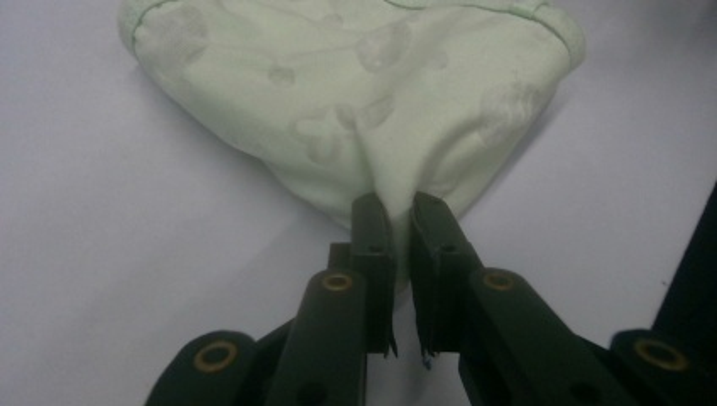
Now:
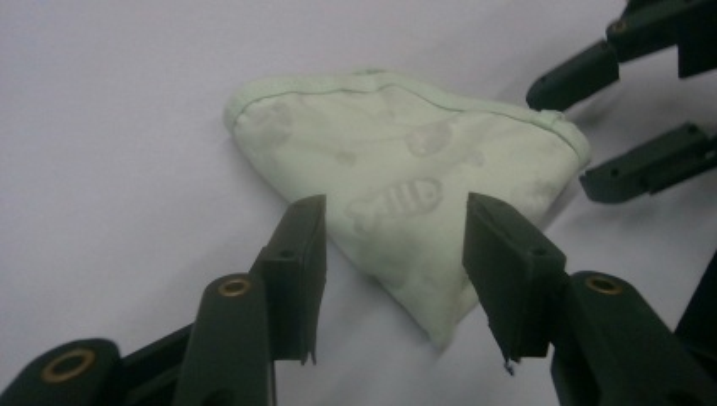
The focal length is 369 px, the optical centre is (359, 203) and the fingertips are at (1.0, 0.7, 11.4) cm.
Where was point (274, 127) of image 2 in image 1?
[183, 39]
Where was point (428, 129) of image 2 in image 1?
[383, 33]
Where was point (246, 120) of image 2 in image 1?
[145, 34]
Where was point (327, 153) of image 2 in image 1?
[256, 69]
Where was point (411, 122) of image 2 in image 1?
[363, 27]
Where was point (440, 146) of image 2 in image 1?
[398, 53]
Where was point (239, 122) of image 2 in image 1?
[137, 37]
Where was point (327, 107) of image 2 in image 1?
[255, 13]
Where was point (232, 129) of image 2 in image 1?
[133, 49]
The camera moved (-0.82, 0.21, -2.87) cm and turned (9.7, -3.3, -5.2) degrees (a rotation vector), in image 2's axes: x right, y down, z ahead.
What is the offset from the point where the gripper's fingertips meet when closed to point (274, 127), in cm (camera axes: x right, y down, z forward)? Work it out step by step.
Same point in image 1: (183, 39)
Lens distortion: small
With the camera's turn undone = (183, 39) rotated by (-9.7, 3.3, 5.2) degrees = (229, 99)
Shift in x = 229 - 274 = -45 px
Pixels from centre = 229 - 359 = -130 px
Depth = (focal length * move right - pixels from centre * move ahead) / shift = (369 * (-0.82) - (-130) * (-2.87)) / (-45) = (-302.58 - 373.1) / (-45) = -675.68 / (-45) = 15.0 cm
Right of the camera = (x - centre x) * depth / focal length = (274 - 359) * 15.0 / 369 = -3.5 cm
Down from the camera = (y - centre y) * depth / focal length = (127 - 203) * 15.0 / 369 = -3.1 cm
Offset = (right, down, depth) - fingertips = (-3.5, -3.1, 15.0) - (1.0, 0.7, 11.4) = (-4.5, -3.8, 3.6) cm
If I closed now, would that point be between the fingertips? no
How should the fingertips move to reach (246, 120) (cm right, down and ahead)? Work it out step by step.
Same point in image 1: (145, 34)
Lens distortion: small
With the camera's turn undone = (145, 34) rotated by (-9.7, 3.3, 5.2) degrees = (196, 93)
Shift in x = 196 - 246 = -50 px
Pixels from centre = 196 - 359 = -163 px
Depth = (focal length * move right - pixels from centre * move ahead) / shift = (369 * (-0.82) - (-163) * (-2.87)) / (-50) = (-302.58 - 467.81) / (-50) = -770.39 / (-50) = 15.4 cm
Right of the camera = (x - centre x) * depth / focal length = (246 - 359) * 15.4 / 369 = -4.7 cm
Down from the camera = (y - centre y) * depth / focal length = (120 - 203) * 15.4 / 369 = -3.5 cm
Offset = (right, down, depth) - fingertips = (-4.7, -3.5, 15.4) - (1.0, 0.7, 11.4) = (-5.7, -4.2, 4.0) cm
If I closed now, would that point be between the fingertips? no
